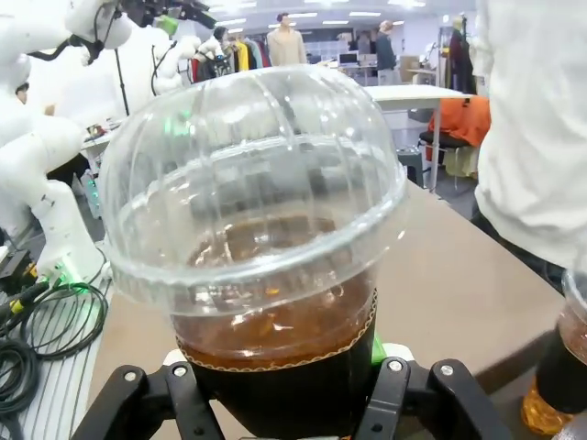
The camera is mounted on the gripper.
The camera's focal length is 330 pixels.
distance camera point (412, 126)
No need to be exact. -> 455 centimeters
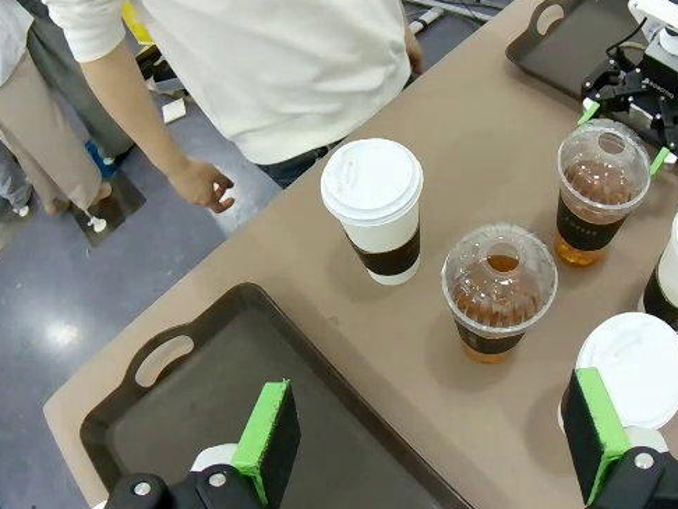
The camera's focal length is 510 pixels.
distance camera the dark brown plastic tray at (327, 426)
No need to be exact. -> 50 centimeters
